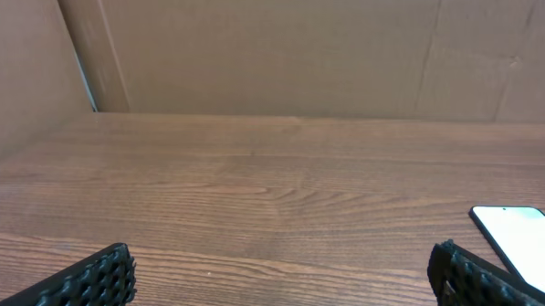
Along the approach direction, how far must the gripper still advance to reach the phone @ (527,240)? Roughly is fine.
Close to 16 centimetres.
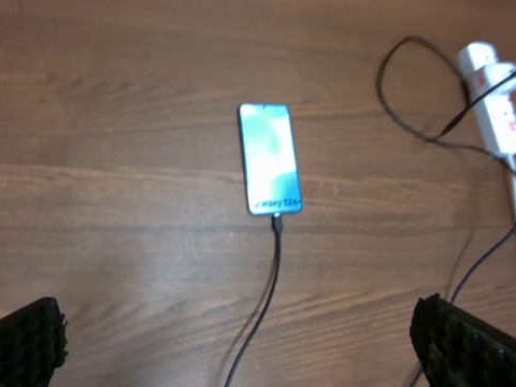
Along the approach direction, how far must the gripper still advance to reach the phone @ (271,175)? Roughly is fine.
Close to 37 centimetres.
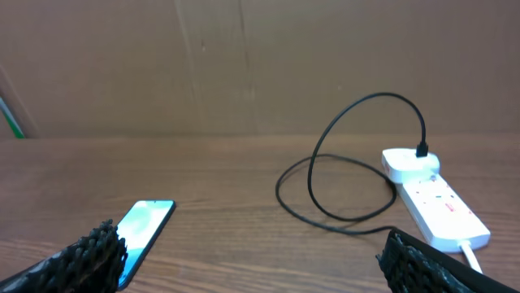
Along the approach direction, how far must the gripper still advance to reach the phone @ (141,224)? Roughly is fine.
Close to 24 centimetres.
